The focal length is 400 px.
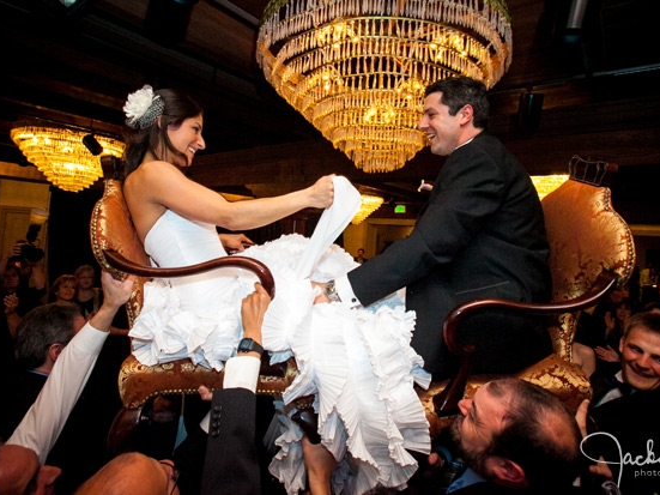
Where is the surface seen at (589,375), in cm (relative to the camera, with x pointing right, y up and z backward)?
(195, -96, -296)

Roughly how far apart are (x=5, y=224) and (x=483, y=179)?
11.7 meters

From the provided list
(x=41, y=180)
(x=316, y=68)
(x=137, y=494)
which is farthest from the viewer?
(x=41, y=180)

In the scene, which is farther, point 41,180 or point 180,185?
point 41,180

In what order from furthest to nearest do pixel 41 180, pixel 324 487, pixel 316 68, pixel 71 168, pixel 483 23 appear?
pixel 41 180 → pixel 71 168 → pixel 316 68 → pixel 483 23 → pixel 324 487

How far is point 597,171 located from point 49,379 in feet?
7.85

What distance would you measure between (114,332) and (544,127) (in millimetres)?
4831

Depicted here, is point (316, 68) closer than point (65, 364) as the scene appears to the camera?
No

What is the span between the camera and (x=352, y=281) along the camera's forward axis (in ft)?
4.81

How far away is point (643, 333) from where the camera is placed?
181 cm

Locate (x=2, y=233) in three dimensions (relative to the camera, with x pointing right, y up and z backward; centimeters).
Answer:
(-767, 34, -964)

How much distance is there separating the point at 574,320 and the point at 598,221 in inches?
18.3

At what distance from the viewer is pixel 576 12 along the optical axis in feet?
5.85

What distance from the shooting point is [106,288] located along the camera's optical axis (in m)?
1.71

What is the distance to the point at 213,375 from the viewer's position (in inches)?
59.9

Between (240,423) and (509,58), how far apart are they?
2437mm

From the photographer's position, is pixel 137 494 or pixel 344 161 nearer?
pixel 137 494

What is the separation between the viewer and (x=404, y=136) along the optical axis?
273 cm

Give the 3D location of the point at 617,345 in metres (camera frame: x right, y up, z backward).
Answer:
(2.78, -0.95, -3.81)

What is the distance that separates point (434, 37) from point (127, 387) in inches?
82.2

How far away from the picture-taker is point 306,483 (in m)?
1.79

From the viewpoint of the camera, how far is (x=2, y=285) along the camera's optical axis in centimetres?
419

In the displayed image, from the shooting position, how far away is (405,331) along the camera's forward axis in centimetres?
137
